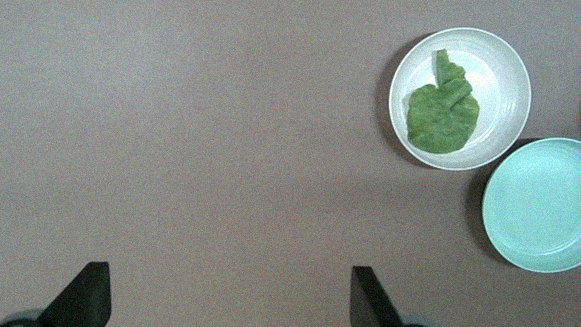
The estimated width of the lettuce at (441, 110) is 9.9 centimeters.
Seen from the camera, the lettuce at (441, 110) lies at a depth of 57.1 centimeters.
